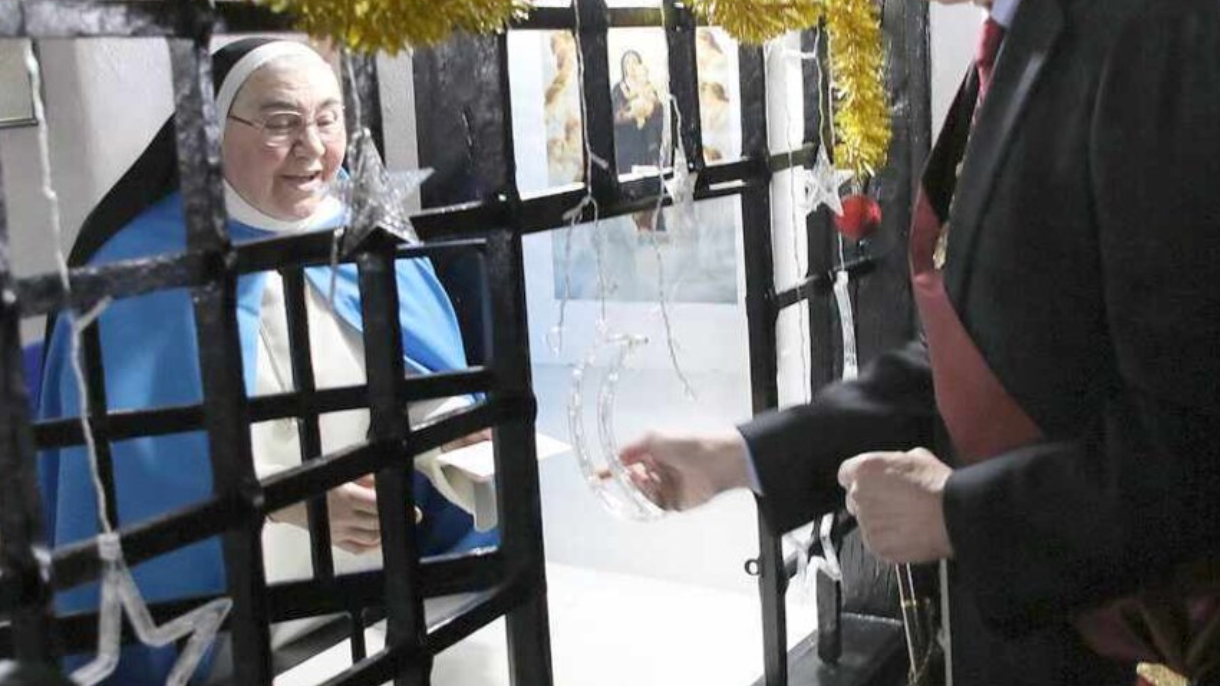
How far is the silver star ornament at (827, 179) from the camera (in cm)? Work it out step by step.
Opposite edges: (820, 143), (820, 208)
Actual size ≈ 9.6 cm
Size in the image = 208 − 143 = 65 px
Focal length ≈ 1330 px
Distance from the camera = focal length × actual size / size in the image = 1330 × 9.6 / 65 = 196.4 cm
